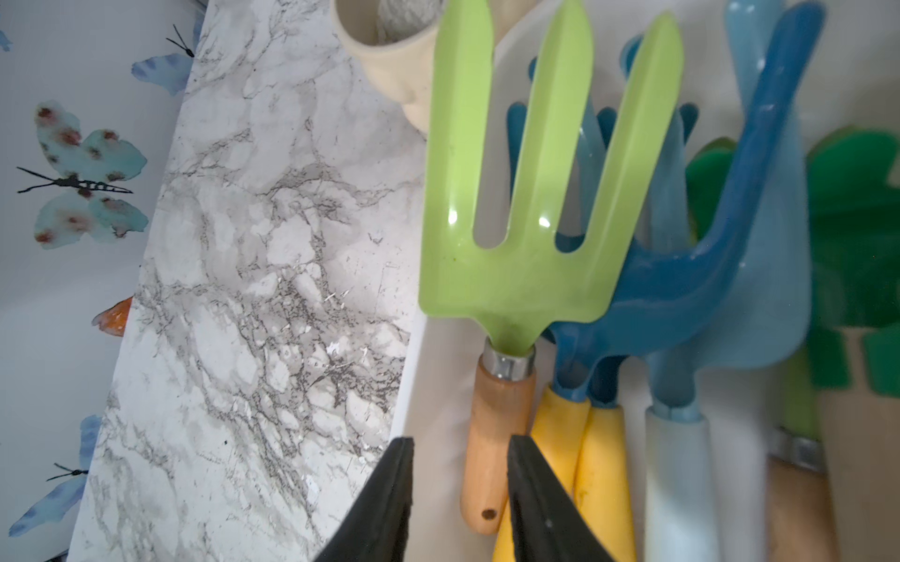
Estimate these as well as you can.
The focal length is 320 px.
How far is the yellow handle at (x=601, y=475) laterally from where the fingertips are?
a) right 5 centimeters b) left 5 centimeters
a
